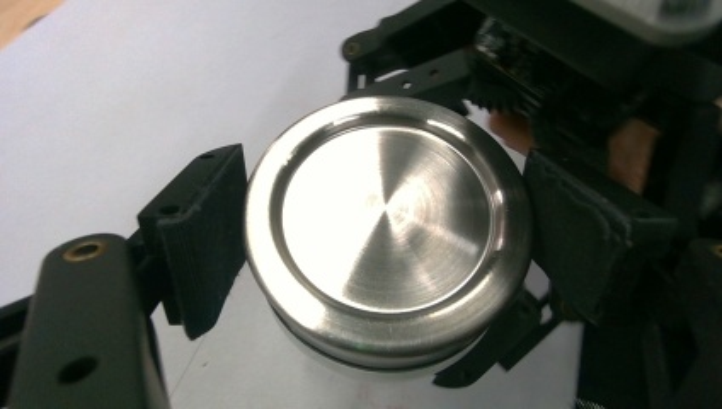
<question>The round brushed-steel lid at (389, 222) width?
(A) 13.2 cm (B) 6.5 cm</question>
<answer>B</answer>
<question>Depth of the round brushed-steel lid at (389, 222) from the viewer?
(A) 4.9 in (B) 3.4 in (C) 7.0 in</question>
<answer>B</answer>
